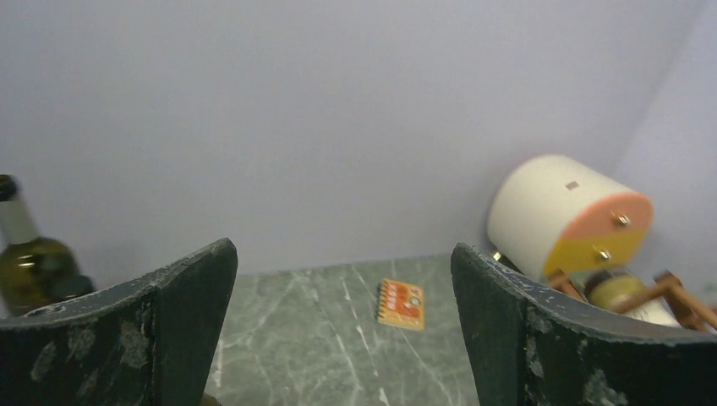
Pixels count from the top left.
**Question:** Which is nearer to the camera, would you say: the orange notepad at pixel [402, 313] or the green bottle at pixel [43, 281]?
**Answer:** It's the green bottle.

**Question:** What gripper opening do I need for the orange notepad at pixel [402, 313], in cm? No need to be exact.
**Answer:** About 8 centimeters, judging by the image.

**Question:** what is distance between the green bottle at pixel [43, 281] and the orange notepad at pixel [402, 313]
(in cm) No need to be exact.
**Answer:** Best guess: 50 centimeters.

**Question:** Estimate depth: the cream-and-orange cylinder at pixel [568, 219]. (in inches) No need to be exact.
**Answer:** That's 24 inches.

